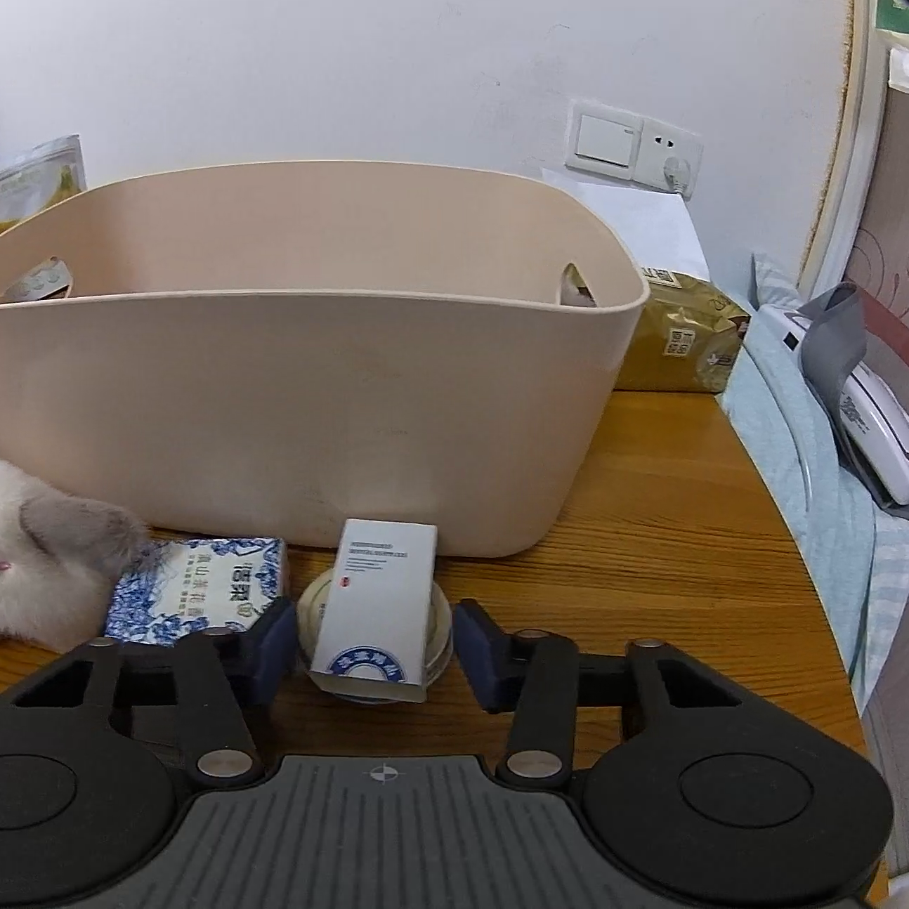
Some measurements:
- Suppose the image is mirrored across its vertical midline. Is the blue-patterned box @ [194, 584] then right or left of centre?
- Right
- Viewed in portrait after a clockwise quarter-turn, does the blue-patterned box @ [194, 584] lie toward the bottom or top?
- Top
